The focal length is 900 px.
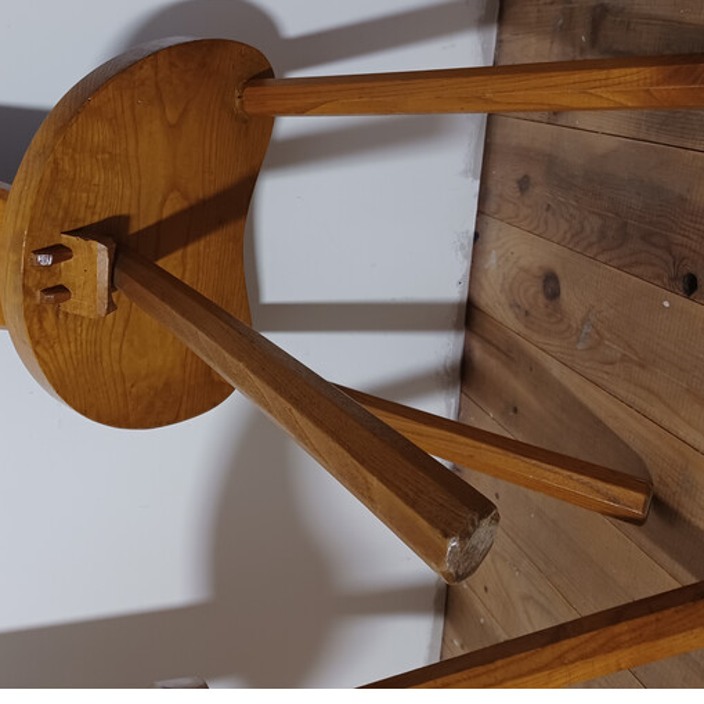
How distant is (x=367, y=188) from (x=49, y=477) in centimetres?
53

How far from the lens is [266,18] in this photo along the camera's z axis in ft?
3.25

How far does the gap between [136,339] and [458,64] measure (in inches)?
21.8

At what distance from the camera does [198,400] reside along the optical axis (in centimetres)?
88

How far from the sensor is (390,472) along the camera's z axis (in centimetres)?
46

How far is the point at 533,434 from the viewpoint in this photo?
111 centimetres

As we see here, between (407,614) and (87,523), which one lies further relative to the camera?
(407,614)

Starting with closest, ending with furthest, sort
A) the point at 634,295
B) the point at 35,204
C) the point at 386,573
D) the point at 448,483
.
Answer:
1. the point at 448,483
2. the point at 35,204
3. the point at 634,295
4. the point at 386,573

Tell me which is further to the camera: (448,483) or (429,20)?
(429,20)

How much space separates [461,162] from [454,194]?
4cm

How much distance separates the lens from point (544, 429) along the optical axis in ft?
3.58

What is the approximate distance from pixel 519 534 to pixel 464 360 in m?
0.24

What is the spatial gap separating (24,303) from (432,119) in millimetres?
610

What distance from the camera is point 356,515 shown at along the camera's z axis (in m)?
1.30

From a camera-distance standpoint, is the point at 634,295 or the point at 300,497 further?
the point at 300,497

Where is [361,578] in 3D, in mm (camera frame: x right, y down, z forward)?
(12, 328, 1350)

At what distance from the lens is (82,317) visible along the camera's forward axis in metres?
0.74

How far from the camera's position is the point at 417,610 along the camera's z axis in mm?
1405

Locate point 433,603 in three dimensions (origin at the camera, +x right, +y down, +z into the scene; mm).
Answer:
(120, 377, 1412)

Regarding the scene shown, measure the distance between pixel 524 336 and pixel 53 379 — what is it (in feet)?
1.93

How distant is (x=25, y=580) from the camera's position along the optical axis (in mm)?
1139

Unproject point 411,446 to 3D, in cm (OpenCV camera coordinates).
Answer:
(3, 5, 50)

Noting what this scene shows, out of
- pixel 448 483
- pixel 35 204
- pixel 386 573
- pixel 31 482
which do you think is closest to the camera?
pixel 448 483
